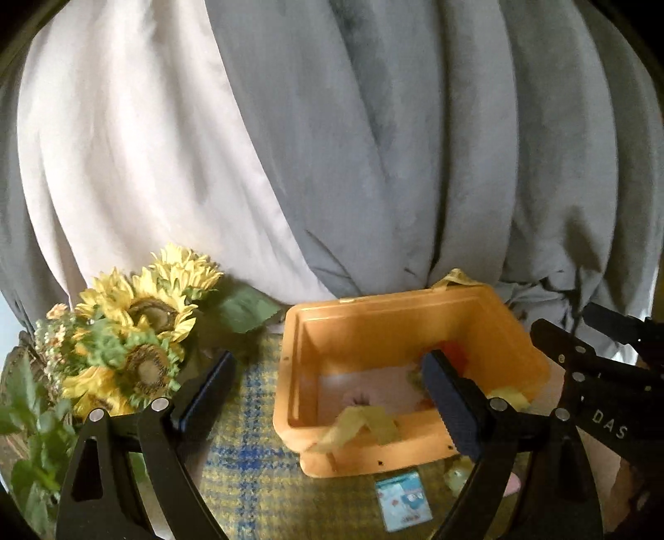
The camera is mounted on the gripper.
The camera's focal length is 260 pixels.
If I drew a straight line from the plaid cloth @ <257, 489> to the yellow-green scrap @ <365, 421>, how long would it be? Reply in plain English.
Straight line: 20.8 cm.

What is the depth value of the plaid cloth @ <257, 489>? Reply in plain English.
It's about 23.8 cm away.

Next, the distance between the spot at <406, 361> and the spot at <384, 227>. Reply in plain English.
Close to 22.0 cm.

Distance from camera to the yellow-green scrap @ <365, 421> minus distance to the spot at <530, 336>: what is it? Reply in plain English.
Close to 5.1 cm.

How far from the camera would you say the spot at <406, 361> is? Reply in plain English.
Maybe 38.5 cm.

Check the photo: how much farther is the spot at <206, 261> than the spot at <149, 354>? Reply in plain English.
About 14.1 cm.

what depth is the spot at <384, 227> at
Reply in plain English.
Roughly 29.7 cm from the viewpoint.

Taking depth into account, what's the distance between the spot at <206, 261> and the spot at <449, 356>? Reply in plain English.
Best guess: 36.2 cm.

